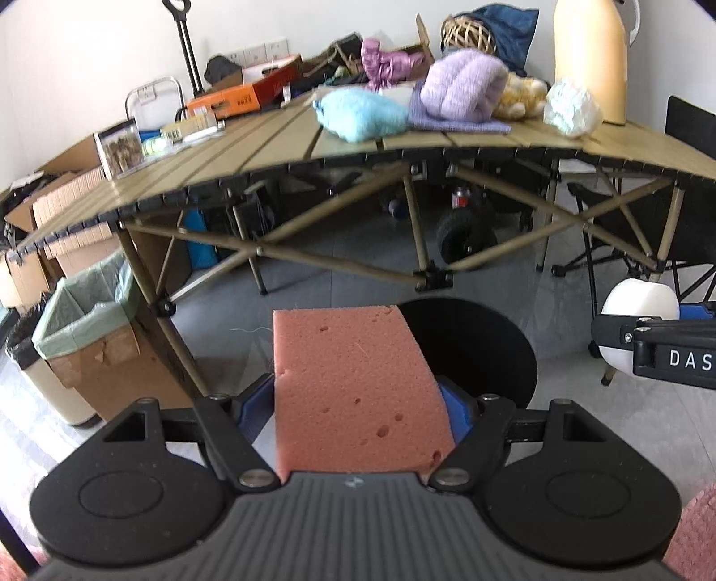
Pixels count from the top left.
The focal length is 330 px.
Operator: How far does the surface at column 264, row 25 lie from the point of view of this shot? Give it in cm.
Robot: ~92 cm
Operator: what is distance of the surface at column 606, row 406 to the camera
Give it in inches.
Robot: ~21 in
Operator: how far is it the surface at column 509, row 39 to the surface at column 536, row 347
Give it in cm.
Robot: ~101 cm
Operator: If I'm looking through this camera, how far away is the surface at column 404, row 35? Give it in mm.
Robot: ~960 mm
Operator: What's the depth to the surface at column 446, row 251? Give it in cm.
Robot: ~89 cm
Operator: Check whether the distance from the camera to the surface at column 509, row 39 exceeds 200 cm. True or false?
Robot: false
